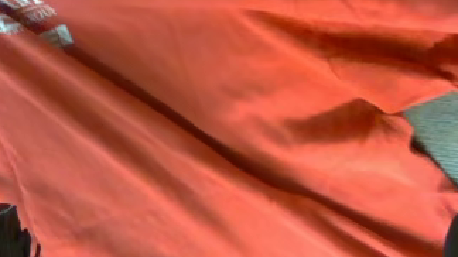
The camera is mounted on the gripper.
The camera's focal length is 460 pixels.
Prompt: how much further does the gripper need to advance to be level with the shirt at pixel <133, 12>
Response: 23.7 centimeters

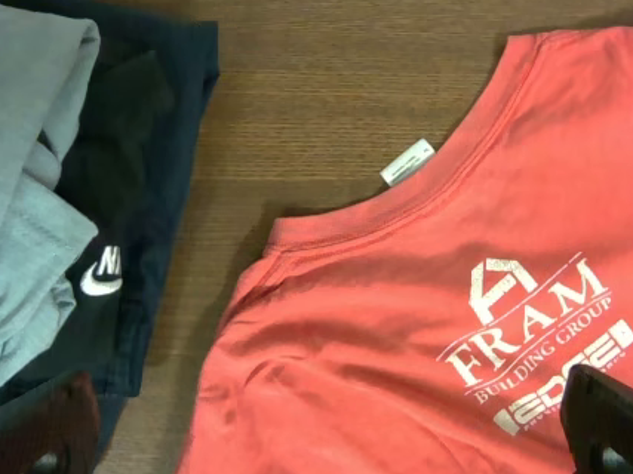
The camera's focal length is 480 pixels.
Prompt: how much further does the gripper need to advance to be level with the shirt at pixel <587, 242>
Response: 17.6 centimeters

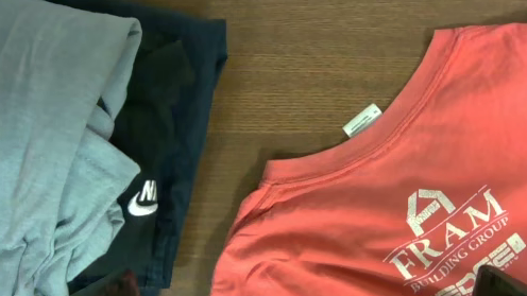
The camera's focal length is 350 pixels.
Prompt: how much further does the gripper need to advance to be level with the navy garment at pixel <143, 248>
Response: 11.9 centimeters

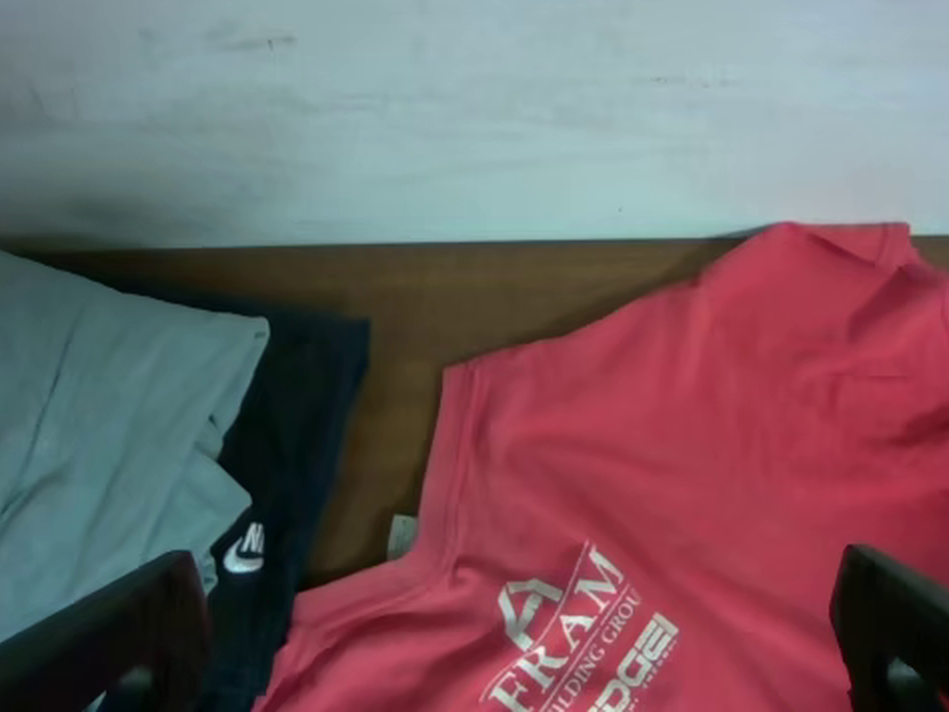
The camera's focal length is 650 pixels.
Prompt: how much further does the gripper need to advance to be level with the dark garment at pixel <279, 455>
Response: 21.2 centimeters

